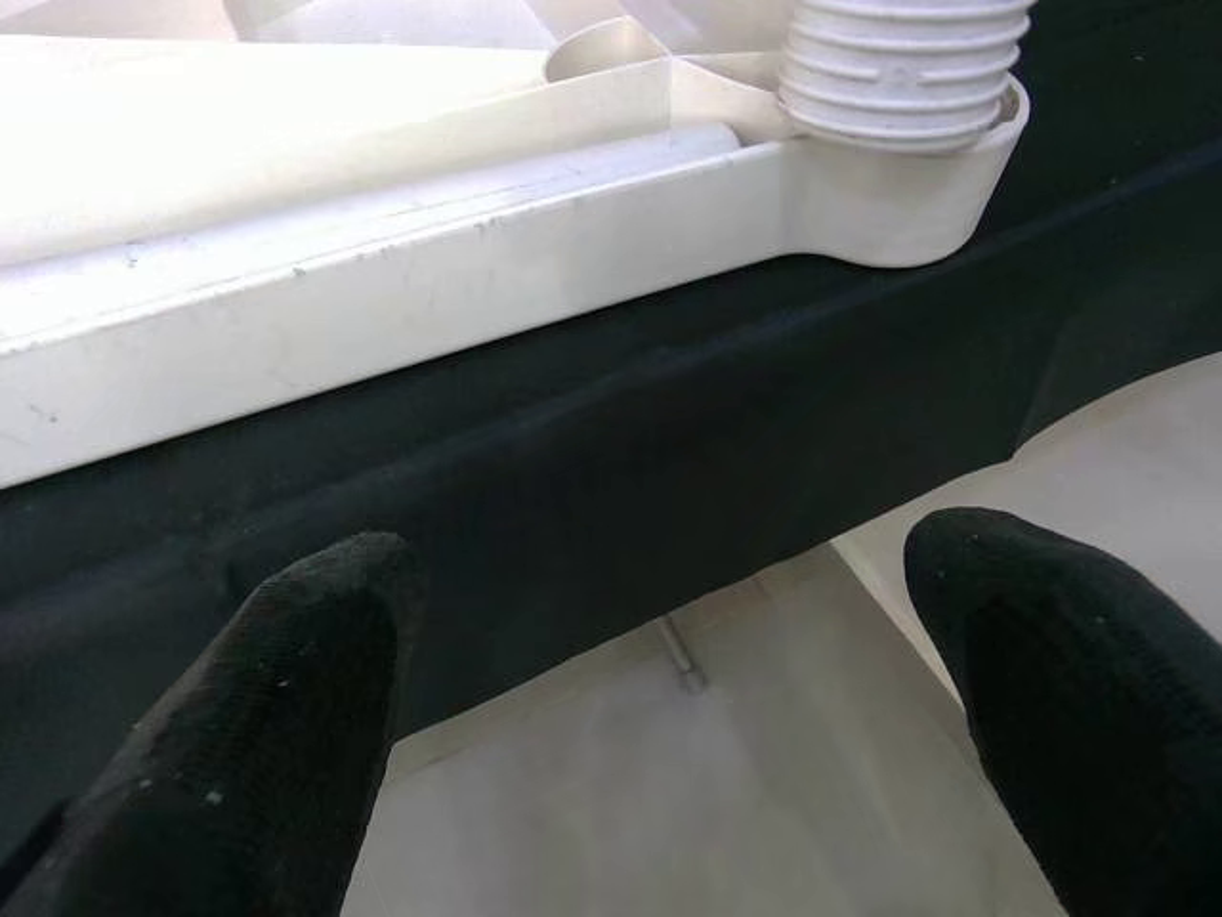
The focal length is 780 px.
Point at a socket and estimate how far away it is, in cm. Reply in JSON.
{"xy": [898, 115], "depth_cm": 16.6}
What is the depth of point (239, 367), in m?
0.182
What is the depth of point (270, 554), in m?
0.178
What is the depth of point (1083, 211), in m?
0.227
